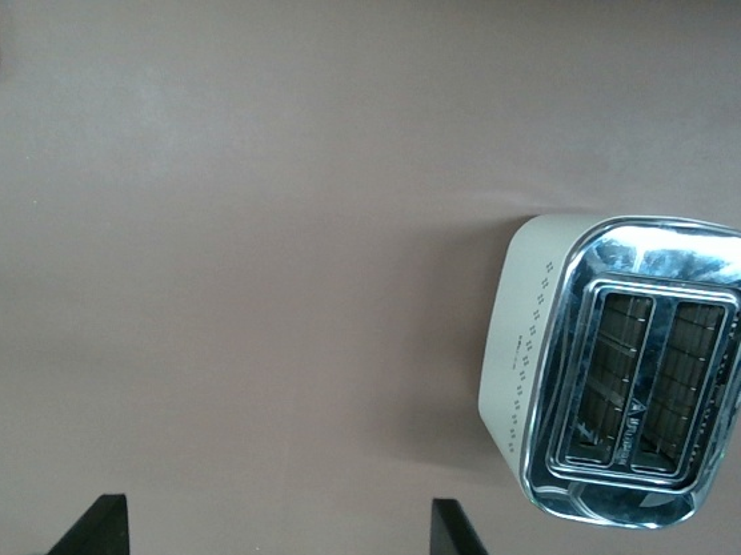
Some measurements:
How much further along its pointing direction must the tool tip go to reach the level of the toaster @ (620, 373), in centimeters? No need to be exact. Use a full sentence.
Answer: To be level with the toaster @ (620, 373), the gripper must still advance 24 centimeters.
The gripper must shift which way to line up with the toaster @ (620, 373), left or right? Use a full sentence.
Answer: Horizontally, the toaster @ (620, 373) is offset from the gripper to the right.
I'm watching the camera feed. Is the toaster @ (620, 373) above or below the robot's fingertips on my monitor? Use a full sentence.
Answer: The toaster @ (620, 373) appears above the robot's fingertips in the photo.
